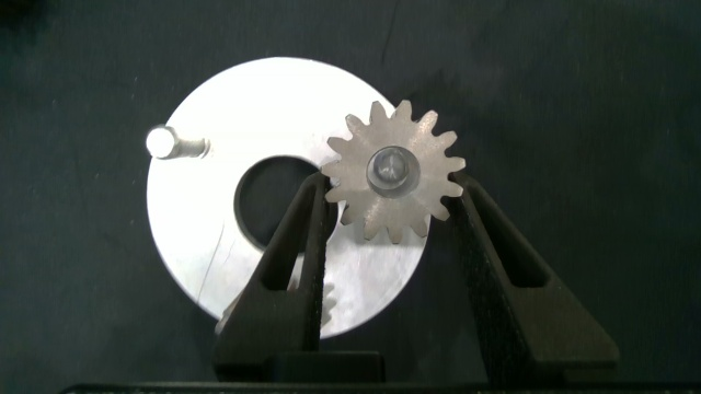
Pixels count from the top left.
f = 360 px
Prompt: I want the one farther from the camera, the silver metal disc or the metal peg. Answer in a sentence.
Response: Of the silver metal disc and the metal peg, the one with the larger depth is the silver metal disc.

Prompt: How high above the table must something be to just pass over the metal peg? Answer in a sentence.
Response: Measured up from the table, the highest point of the metal peg is at 3.6cm.

